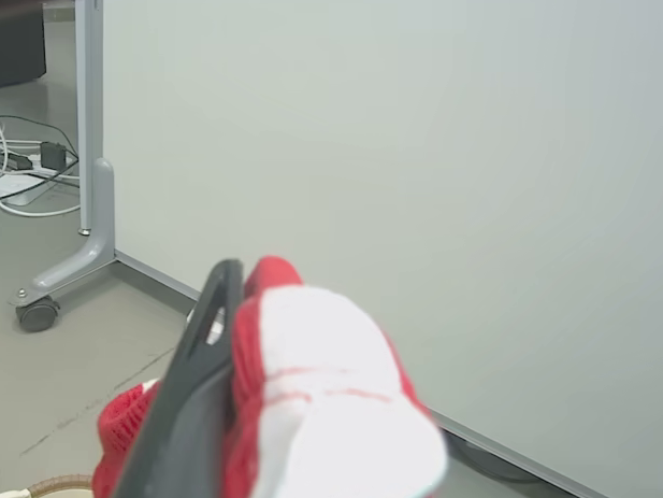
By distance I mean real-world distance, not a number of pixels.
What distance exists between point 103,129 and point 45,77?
1508 millimetres

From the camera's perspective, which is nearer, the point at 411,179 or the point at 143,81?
the point at 411,179

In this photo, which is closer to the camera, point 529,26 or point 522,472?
point 529,26

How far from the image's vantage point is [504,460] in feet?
2.49

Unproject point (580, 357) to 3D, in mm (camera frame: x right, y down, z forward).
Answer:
(272, 120, 620)

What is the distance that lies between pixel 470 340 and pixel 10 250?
862 mm

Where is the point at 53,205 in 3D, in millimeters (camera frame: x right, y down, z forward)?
(-648, -101, 1147)

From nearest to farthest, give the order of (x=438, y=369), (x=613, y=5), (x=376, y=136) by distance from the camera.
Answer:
1. (x=613, y=5)
2. (x=376, y=136)
3. (x=438, y=369)

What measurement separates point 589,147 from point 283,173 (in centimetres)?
34.7

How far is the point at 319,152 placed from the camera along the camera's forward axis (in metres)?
0.66

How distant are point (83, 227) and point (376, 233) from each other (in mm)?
706

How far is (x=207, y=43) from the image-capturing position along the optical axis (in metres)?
0.67

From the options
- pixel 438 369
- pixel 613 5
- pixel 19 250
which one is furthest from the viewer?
pixel 19 250

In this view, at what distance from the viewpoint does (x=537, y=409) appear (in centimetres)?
66.6

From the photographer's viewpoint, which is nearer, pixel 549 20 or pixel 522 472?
pixel 549 20

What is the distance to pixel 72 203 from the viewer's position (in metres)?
1.17

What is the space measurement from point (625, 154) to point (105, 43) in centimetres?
68.2

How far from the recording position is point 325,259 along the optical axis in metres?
0.72

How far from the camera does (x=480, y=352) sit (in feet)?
2.20

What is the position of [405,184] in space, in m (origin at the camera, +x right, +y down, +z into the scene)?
(0.083, -0.075, 0.629)

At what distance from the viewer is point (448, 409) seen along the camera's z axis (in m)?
0.72

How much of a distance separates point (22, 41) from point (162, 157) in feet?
5.16

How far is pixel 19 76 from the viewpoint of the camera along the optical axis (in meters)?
1.89
